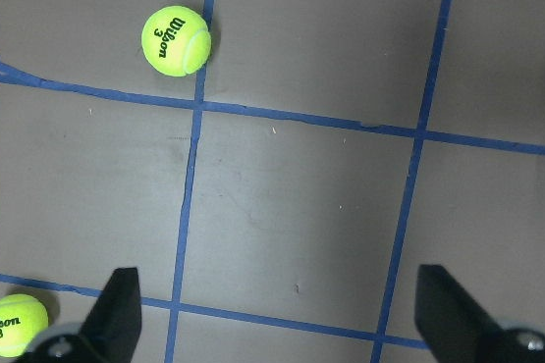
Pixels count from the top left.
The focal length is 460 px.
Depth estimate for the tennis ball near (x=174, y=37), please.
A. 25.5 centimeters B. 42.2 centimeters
B

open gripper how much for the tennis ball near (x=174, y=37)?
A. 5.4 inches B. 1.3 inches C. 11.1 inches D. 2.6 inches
D

